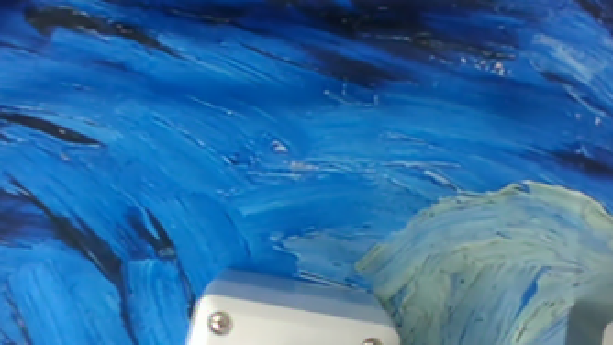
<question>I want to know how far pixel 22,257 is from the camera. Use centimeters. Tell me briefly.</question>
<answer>The distance between the lens and pixel 22,257 is 35.1 cm.</answer>
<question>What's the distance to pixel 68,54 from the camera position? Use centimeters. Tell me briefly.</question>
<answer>The camera sees pixel 68,54 at a depth of 34.8 cm.</answer>
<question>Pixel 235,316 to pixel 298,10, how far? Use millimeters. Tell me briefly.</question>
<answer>The direct distance between pixel 235,316 and pixel 298,10 works out to 136 mm.</answer>
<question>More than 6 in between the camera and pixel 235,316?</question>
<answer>yep</answer>
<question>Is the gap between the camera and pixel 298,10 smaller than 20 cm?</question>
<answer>nope</answer>
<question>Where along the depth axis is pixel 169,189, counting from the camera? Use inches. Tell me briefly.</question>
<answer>The estimated depth of pixel 169,189 from the camera is 13.8 in.</answer>
